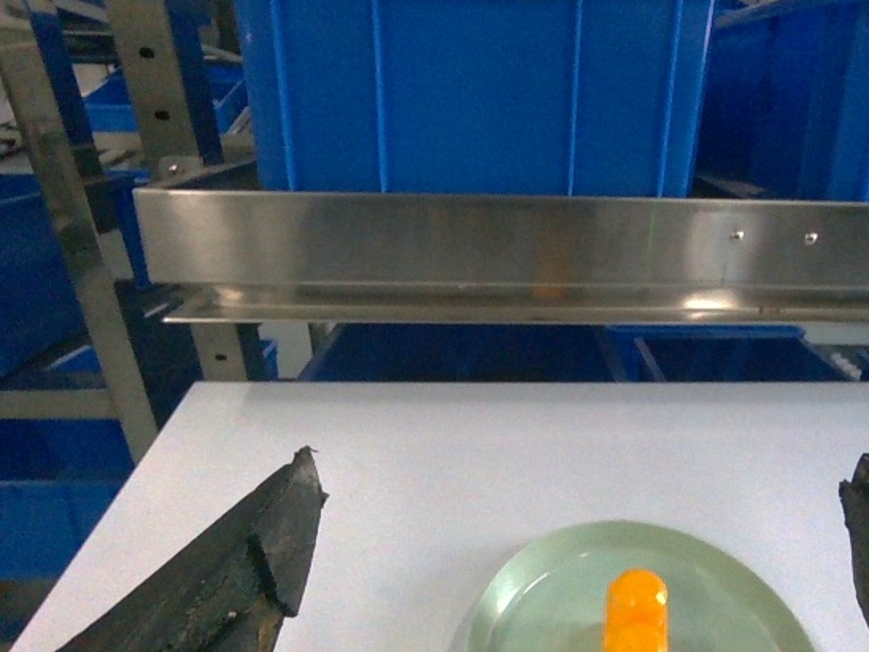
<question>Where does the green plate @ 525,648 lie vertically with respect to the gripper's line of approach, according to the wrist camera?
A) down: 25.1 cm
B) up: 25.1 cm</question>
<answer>A</answer>
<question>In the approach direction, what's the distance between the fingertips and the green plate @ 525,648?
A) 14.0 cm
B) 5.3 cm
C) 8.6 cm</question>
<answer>A</answer>
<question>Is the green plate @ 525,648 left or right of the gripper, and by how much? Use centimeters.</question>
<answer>Left: 0.6 cm</answer>
